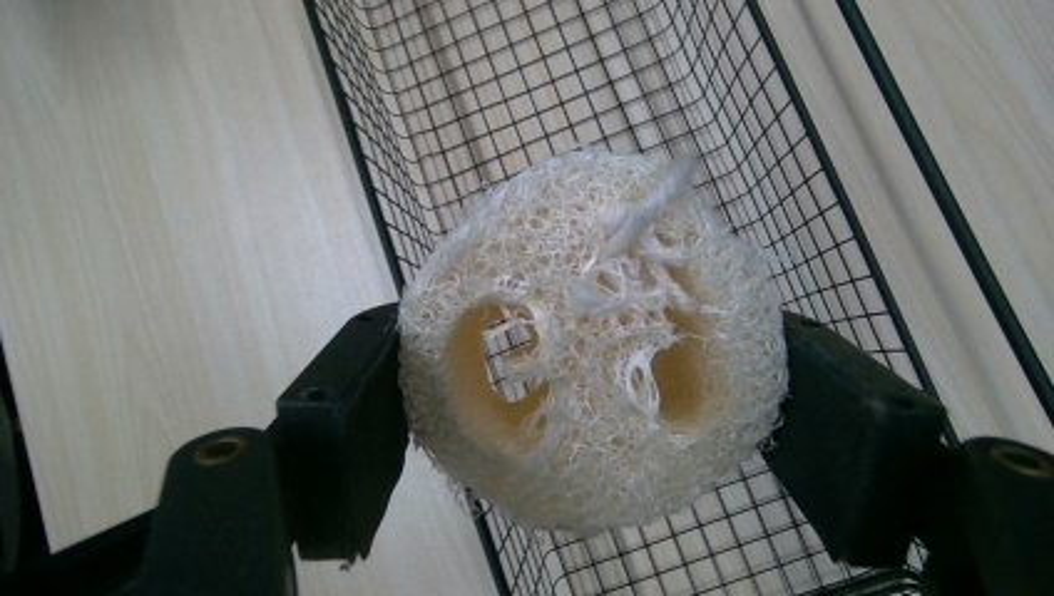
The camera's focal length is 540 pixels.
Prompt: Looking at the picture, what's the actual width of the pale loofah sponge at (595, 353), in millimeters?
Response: Around 55 mm

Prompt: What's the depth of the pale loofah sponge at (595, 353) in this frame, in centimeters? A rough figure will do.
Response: Around 7 cm

